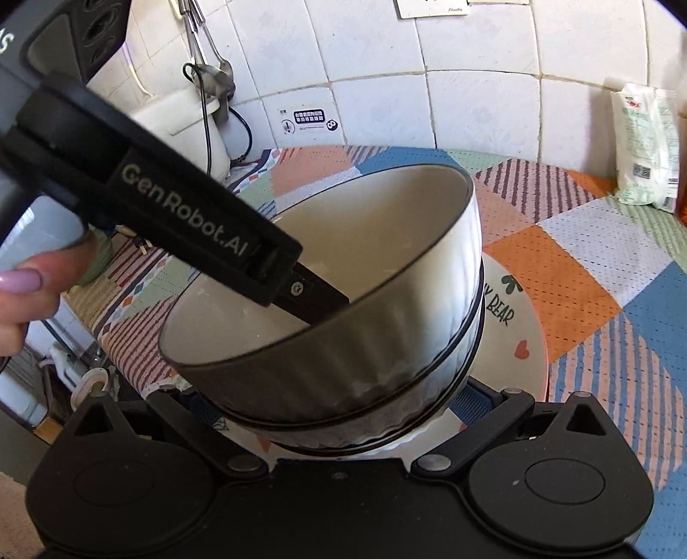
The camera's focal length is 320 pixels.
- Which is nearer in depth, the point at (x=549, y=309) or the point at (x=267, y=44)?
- Going with the point at (x=549, y=309).
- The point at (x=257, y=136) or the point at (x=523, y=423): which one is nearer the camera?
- The point at (x=523, y=423) sits closer.
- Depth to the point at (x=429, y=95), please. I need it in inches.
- Its depth is about 13.4 in.
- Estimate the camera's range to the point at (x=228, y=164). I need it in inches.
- About 21.4 in from the camera.
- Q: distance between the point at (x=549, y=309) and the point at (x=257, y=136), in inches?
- About 21.9 in apart.
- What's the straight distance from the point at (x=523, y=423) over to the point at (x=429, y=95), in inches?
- 15.9 in
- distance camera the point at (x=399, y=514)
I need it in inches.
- Close to 1.7 in.
